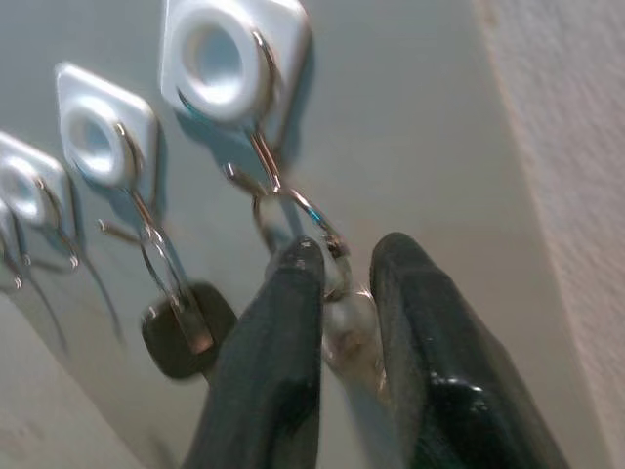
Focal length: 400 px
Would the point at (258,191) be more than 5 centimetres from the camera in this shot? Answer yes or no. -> yes
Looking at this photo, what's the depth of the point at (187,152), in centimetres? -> Somewhere near 12.6 centimetres.
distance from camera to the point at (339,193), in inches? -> Roughly 4.3 inches.
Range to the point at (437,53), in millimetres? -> 85 millimetres, roughly.
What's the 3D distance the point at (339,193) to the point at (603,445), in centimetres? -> Roughly 10.1 centimetres.
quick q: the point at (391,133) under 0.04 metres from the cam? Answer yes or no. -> no
